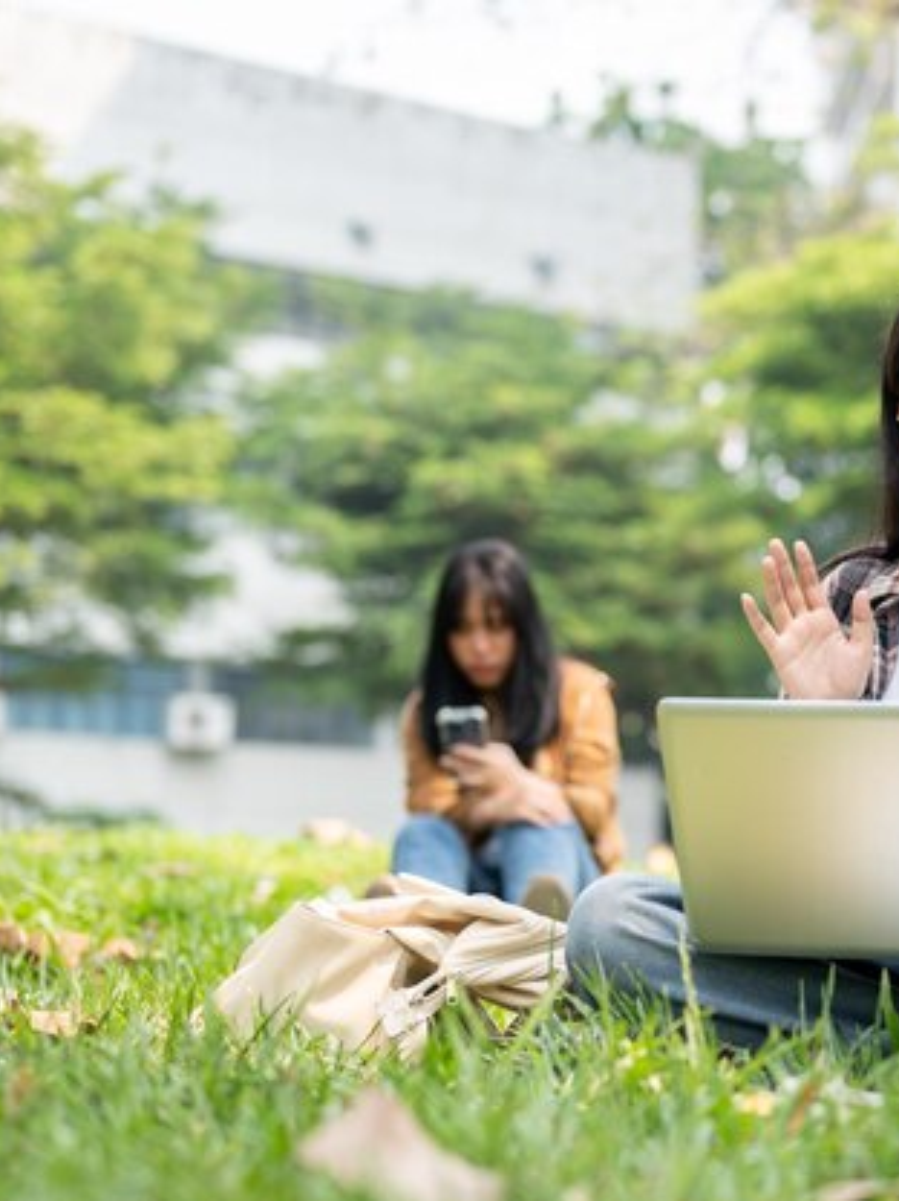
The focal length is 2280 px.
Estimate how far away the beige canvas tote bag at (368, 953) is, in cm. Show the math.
Endpoints: (216, 987), (562, 987)
Physical size ≈ 37.8 cm
Size in the image = 562 − 216 = 346 px
Depth = focal length × physical size ÷ size in the image = 2280 × 37.8 ÷ 346 = 249.1 cm
